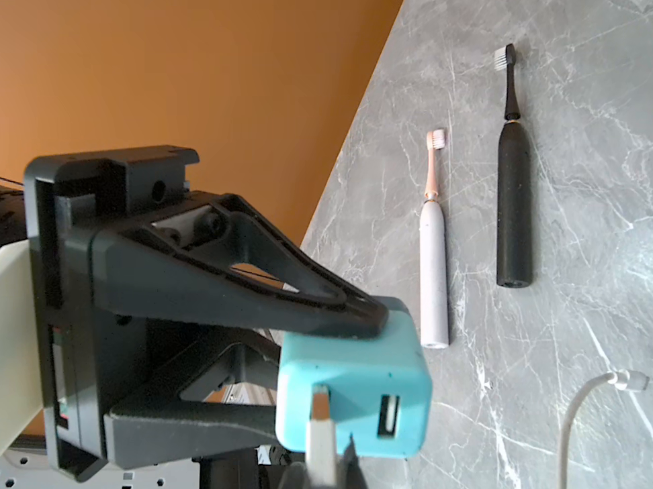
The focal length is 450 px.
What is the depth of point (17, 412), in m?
0.131
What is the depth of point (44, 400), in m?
0.145
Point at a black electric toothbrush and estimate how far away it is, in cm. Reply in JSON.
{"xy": [514, 267], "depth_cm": 35.3}
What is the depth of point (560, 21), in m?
0.400
